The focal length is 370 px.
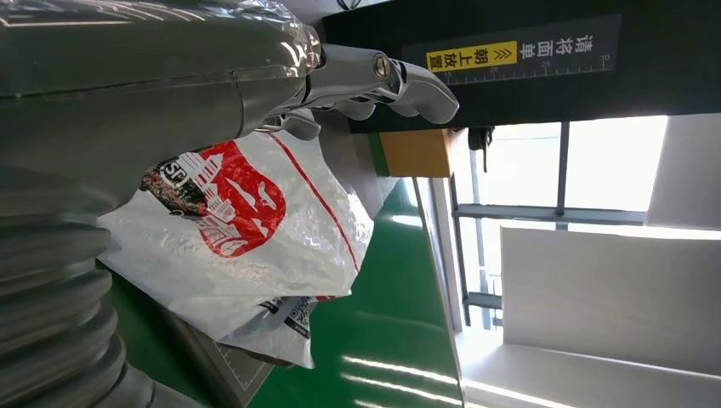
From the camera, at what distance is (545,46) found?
13.74 inches

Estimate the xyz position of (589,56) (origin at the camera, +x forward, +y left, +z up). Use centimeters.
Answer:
(34.0, -21.2, 14.1)

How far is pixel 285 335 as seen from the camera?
0.295 metres

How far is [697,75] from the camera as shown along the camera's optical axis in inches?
12.49

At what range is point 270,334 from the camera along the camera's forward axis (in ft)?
0.965

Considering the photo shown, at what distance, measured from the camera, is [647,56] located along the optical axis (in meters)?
0.323

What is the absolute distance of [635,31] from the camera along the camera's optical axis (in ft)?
1.041

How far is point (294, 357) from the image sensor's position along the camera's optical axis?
0.295 m

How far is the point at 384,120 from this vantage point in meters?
0.458

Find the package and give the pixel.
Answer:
(246, 237)
